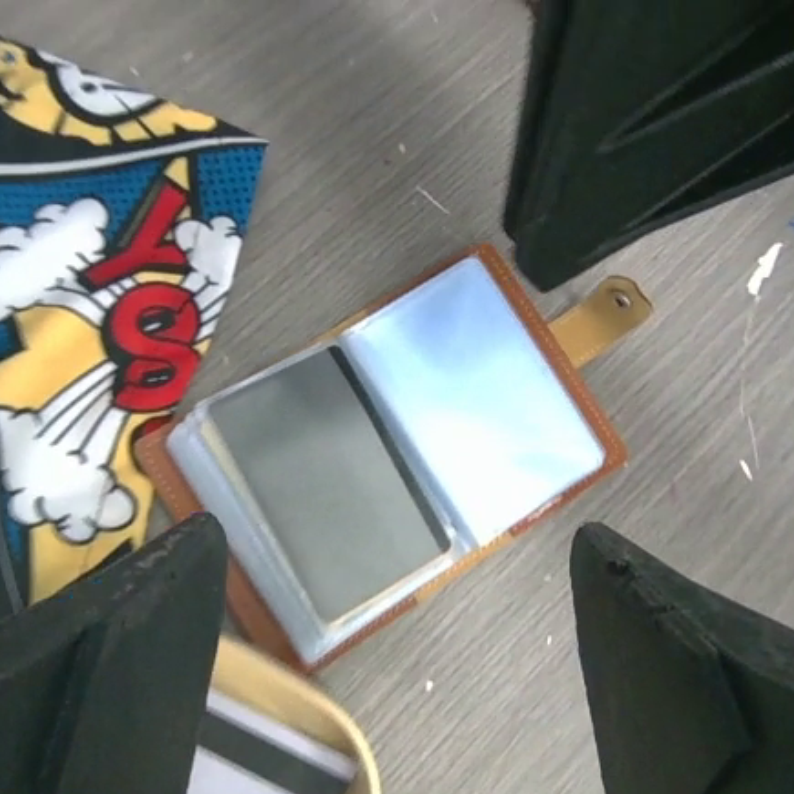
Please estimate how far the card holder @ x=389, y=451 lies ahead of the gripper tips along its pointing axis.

Something like 0.097 m.

